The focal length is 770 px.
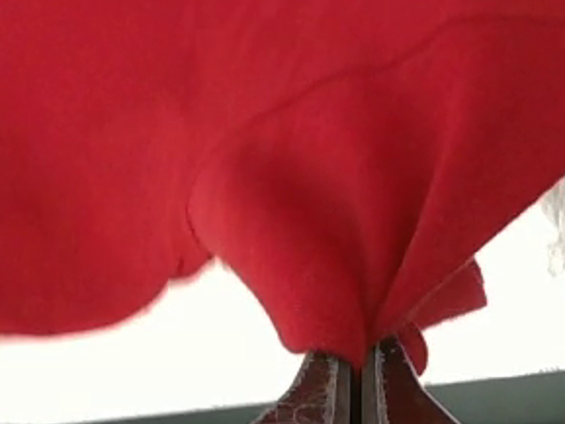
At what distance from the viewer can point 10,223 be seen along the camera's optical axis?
0.42 meters

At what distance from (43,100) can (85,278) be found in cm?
10.0

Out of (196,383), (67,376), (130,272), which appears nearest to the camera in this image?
(130,272)

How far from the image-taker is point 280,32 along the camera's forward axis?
0.36 meters

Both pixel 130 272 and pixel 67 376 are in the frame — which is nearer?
pixel 130 272

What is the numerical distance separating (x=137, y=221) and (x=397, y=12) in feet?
0.56

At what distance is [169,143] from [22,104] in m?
0.10

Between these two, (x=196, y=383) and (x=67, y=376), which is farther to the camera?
(x=67, y=376)

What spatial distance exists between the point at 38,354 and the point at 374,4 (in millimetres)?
348

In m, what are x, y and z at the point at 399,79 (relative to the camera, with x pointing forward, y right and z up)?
(0.318, 0.049, 0.055)

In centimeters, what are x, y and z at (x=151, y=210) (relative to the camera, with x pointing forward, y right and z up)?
(39.9, -6.6, 0.1)

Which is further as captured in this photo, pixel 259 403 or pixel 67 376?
pixel 67 376

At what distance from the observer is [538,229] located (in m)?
0.34

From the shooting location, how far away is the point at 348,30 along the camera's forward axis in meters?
0.34

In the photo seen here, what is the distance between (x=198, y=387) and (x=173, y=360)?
0.02 meters

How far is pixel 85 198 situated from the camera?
0.42 m

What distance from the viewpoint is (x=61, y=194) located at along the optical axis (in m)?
0.42

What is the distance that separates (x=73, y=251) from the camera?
16.41 inches

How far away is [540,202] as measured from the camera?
0.34m

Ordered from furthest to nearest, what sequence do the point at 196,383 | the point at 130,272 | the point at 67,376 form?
the point at 67,376 > the point at 196,383 > the point at 130,272

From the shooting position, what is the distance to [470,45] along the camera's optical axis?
0.30 meters

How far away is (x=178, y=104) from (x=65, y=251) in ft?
0.33

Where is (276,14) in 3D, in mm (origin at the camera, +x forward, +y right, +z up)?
(362, -2, 92)
